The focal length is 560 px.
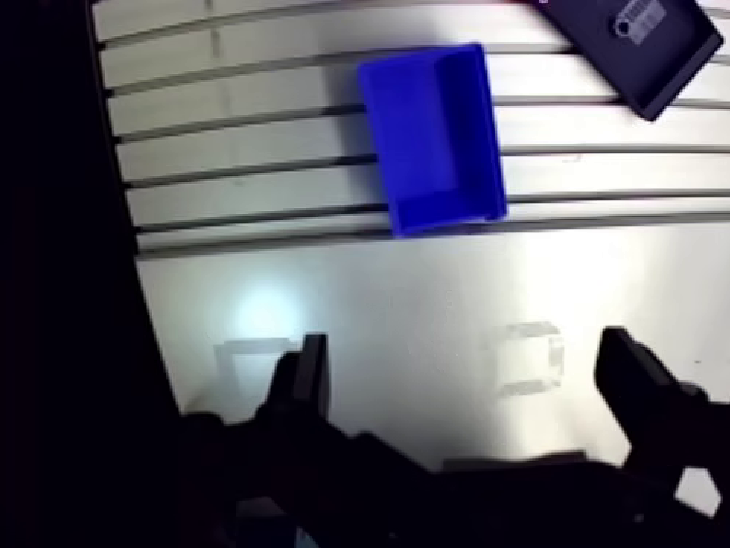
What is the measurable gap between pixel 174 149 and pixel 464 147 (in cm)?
28.5

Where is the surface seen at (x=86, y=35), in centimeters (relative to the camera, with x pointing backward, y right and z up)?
(-48.8, -28.7, 24.7)

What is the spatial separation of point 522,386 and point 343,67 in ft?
1.327

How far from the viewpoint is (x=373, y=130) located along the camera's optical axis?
44.6 centimetres

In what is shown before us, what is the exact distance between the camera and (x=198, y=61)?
0.489 m

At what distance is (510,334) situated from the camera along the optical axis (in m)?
0.598

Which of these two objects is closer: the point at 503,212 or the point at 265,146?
the point at 503,212

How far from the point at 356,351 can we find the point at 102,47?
0.423 meters

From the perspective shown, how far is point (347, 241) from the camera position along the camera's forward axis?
1.829 feet

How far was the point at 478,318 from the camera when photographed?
590mm

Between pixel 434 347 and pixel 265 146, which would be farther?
pixel 434 347

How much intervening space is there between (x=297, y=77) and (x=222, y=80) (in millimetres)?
73

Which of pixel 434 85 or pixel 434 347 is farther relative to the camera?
pixel 434 347

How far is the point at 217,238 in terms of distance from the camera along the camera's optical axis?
0.566 meters

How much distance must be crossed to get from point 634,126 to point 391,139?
0.249m

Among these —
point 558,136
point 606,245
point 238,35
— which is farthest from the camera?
point 606,245

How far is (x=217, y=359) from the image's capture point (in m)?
0.617

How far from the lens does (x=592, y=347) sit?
60.5cm

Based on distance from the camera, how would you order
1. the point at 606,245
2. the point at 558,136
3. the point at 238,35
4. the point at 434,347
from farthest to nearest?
the point at 434,347 → the point at 606,245 → the point at 558,136 → the point at 238,35

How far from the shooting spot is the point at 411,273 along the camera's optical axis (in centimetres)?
56.9

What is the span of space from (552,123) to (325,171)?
227mm

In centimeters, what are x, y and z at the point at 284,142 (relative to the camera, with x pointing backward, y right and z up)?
(-52.3, -7.7, 12.6)

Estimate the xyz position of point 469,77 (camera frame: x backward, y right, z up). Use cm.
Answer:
(-46.6, 9.2, 17.3)
